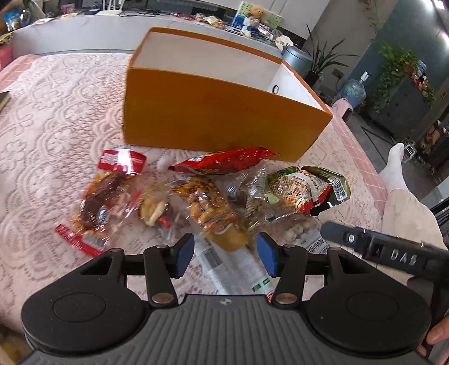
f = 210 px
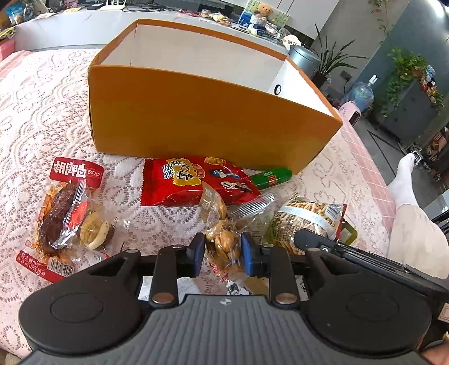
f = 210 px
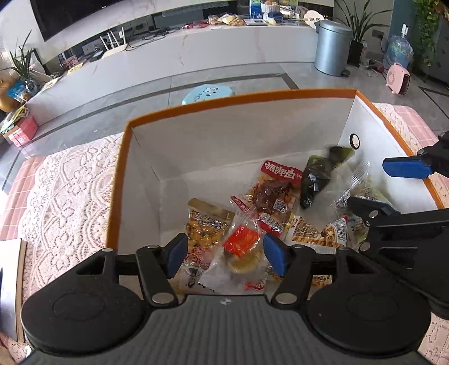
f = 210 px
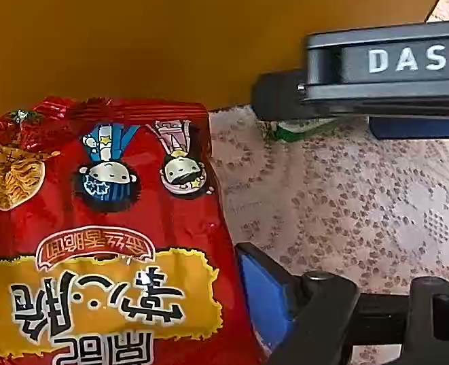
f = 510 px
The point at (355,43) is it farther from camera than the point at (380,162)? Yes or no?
No

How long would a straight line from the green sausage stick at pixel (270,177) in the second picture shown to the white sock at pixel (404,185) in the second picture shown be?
About 18.6 inches

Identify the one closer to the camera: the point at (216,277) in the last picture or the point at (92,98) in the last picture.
The point at (216,277) in the last picture

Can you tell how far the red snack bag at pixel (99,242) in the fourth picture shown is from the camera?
About 5.1 inches

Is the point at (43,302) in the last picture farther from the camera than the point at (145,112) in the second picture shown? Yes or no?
No

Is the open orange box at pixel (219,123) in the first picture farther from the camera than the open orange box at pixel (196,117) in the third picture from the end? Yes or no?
Yes

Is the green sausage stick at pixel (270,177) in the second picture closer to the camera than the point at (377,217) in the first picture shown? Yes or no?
Yes

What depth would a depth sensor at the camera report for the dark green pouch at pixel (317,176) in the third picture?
About 9.3 inches

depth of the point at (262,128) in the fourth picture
About 9.1 inches

